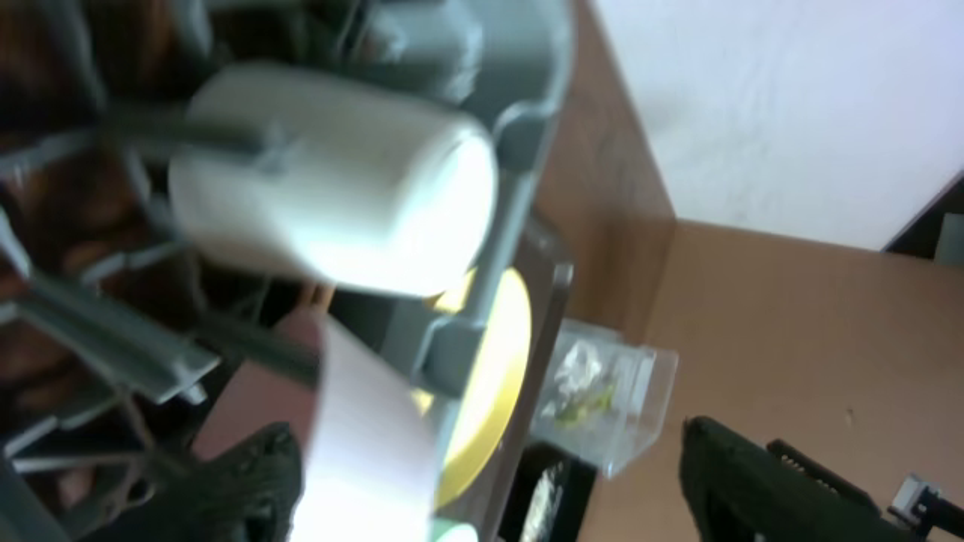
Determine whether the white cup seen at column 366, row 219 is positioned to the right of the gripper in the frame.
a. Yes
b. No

b

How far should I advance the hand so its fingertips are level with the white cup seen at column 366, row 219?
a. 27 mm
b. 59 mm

b

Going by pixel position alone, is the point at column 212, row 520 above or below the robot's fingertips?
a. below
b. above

a

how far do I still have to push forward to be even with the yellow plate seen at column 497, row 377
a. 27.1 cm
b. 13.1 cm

a

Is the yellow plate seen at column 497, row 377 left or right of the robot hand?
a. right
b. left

a

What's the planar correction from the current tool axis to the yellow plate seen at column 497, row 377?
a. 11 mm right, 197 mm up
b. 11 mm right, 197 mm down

b

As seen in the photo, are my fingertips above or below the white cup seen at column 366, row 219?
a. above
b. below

b

